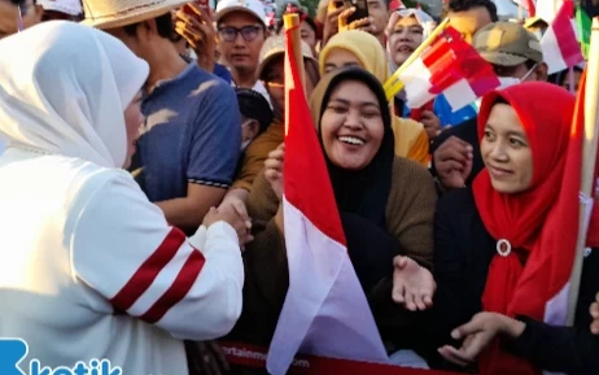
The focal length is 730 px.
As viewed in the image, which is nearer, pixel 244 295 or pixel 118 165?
pixel 118 165

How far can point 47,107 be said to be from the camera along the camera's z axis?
1.86 metres

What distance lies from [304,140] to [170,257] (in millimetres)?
795

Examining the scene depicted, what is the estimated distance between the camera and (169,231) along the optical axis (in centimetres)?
192

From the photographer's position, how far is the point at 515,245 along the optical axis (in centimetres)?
243

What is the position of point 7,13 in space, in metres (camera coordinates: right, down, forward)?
(-1.05, -0.62, 2.67)

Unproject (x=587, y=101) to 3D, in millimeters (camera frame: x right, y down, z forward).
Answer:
(935, -277, 2337)

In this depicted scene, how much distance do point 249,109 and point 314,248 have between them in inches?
47.5

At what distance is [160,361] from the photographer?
2050 millimetres

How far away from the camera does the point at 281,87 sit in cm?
381

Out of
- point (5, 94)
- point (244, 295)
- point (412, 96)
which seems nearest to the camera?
point (5, 94)

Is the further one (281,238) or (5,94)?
(281,238)

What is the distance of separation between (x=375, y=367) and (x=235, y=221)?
0.72 m

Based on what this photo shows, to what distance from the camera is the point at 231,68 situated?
15.0ft

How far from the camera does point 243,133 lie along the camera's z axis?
3.49m

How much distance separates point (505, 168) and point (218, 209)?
38.7 inches

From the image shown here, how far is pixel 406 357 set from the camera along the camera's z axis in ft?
8.65

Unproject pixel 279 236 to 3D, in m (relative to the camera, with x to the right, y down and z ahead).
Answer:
(-0.07, 0.18, 2.61)

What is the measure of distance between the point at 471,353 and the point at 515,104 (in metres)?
0.84

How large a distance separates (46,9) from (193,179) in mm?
3163

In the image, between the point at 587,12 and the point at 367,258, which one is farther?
the point at 587,12

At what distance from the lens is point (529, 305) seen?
2.35m

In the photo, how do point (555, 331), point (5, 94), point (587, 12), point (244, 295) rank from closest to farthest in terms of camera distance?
point (5, 94), point (555, 331), point (244, 295), point (587, 12)
